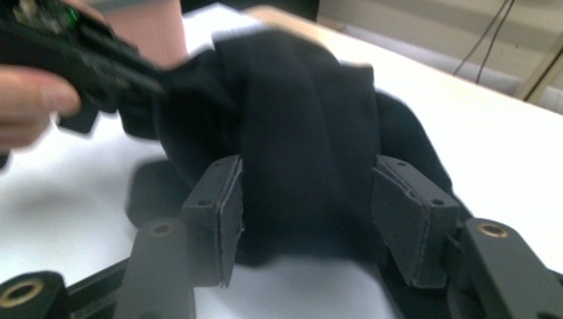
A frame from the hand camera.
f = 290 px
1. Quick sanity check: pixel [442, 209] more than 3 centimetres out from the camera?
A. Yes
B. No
A. Yes
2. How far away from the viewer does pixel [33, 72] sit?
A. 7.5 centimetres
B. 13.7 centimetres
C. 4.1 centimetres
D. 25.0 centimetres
B. 13.7 centimetres
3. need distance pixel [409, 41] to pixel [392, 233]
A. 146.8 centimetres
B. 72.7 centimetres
A. 146.8 centimetres
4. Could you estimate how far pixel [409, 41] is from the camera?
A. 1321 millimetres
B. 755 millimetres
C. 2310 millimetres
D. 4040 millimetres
A. 1321 millimetres
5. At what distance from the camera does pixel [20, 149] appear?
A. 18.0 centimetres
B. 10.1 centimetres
A. 18.0 centimetres
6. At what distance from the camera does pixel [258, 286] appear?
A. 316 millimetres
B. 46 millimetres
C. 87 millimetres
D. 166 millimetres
D. 166 millimetres
